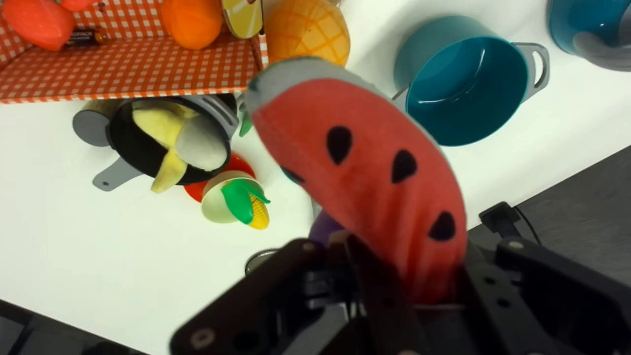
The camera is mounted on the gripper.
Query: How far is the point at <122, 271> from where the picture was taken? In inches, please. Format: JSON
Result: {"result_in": 24.2}
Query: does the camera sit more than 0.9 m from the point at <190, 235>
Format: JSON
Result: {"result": false}
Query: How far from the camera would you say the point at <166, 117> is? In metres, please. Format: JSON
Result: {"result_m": 0.352}
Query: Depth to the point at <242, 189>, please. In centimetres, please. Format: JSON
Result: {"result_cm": 44.8}
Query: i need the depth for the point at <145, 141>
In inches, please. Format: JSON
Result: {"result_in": 15.1}
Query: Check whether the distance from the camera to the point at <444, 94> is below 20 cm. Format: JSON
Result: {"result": false}
